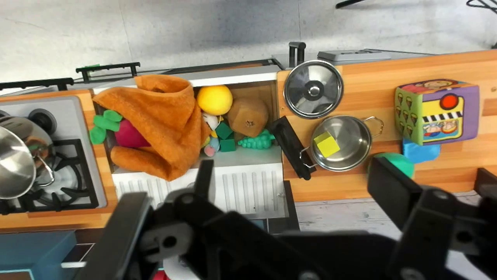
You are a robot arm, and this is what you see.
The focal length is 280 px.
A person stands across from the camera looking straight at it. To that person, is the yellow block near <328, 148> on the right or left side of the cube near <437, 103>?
Right

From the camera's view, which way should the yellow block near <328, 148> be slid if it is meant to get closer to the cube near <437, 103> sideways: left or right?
Right

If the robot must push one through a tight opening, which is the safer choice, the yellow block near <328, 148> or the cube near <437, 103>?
The yellow block

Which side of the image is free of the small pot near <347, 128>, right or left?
Left

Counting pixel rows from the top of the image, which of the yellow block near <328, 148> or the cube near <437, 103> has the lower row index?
The cube

